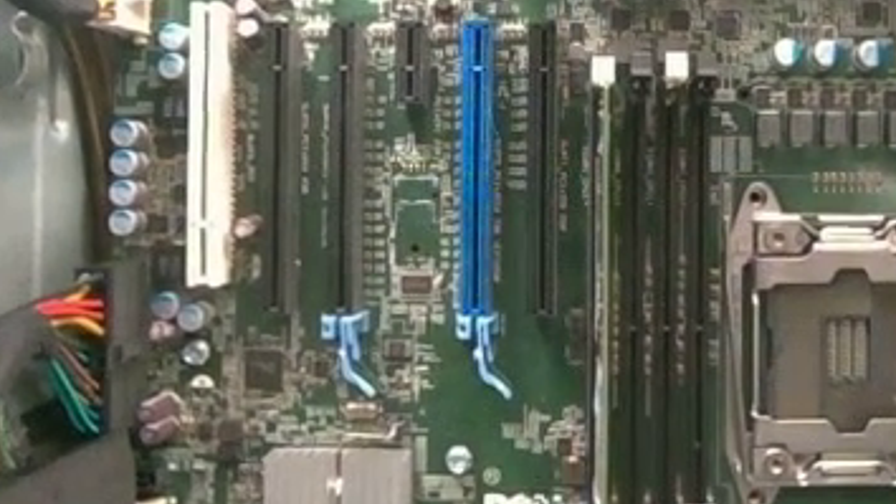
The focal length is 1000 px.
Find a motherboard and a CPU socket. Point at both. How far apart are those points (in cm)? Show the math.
Motherboard: pixel (542, 201), depth ~ 31.4 cm
CPU socket: pixel (846, 305), depth ~ 31.4 cm
Difference in the image plane ~ 10.1 cm
Depth difference = 31.4 - 31.4 = 0.0 cm
Total distance = sqrt(difference in the image plane**2 + depth difference**2) = sqrt(10.1**2 + 0.0**2) = 10.1 cm
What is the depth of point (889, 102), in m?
0.32
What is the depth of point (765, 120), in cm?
31.3
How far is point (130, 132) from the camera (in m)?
0.31
